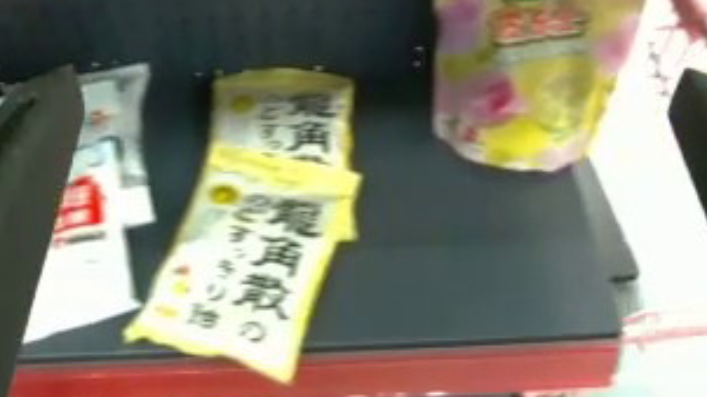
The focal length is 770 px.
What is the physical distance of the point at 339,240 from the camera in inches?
25.64

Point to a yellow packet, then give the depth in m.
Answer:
[273,226], 0.633 m

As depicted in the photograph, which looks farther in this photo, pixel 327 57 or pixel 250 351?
pixel 327 57

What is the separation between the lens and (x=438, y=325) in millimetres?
621

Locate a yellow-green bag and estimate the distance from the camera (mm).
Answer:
(534,62), 638 mm

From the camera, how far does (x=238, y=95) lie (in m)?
0.719

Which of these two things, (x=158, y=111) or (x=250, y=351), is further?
(x=158, y=111)

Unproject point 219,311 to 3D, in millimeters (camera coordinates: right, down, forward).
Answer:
(-101, 85, 590)

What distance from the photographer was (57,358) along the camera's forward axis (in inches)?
23.12

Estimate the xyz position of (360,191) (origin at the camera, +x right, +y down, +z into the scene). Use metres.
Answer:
(0.006, -0.007, 0.685)

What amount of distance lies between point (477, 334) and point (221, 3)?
0.360 meters

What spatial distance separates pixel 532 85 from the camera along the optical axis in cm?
64.8

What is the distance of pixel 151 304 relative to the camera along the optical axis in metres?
0.593

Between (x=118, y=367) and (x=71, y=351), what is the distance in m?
0.038

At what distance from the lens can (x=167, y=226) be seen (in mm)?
648

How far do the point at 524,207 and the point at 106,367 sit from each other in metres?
0.368

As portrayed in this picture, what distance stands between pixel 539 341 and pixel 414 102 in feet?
0.823

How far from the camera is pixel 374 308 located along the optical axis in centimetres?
62.5
